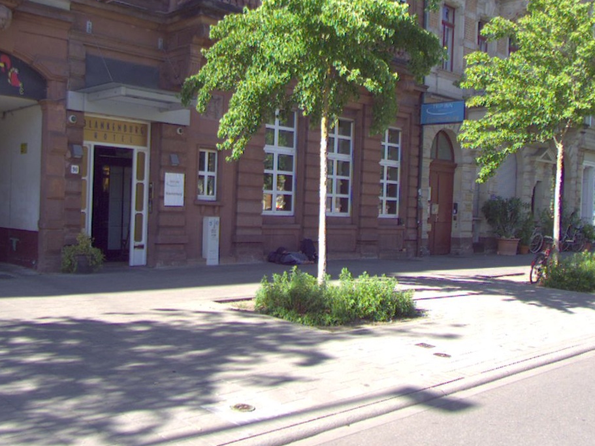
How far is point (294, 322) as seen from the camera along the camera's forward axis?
8210mm

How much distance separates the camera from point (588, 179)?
3100cm

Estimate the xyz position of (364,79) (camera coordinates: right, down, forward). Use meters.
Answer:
(0.85, -1.81, 8.66)

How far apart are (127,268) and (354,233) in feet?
24.5

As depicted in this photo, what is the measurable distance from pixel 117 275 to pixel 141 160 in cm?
286

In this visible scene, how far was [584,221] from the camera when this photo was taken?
28462 millimetres

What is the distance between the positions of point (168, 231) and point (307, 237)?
3974mm

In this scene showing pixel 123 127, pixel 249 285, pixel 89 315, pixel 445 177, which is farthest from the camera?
pixel 445 177

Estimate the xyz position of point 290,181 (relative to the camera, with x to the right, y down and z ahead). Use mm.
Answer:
(-206, -1027, 16817)

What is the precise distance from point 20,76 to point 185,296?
4964 mm

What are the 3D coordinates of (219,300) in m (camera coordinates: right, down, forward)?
(-1.19, 1.12, 9.70)

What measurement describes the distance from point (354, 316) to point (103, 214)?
811cm

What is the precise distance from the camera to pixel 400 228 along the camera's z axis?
19.7 metres

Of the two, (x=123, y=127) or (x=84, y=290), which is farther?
(x=123, y=127)

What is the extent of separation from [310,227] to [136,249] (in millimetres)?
4976

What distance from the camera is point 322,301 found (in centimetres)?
890

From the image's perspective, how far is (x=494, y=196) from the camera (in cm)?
2438

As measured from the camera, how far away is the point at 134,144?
1299cm

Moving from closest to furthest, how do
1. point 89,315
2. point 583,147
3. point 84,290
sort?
point 89,315 < point 84,290 < point 583,147

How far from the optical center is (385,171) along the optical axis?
19631 millimetres

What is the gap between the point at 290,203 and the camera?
16.8 meters

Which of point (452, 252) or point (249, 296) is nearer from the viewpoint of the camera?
point (249, 296)
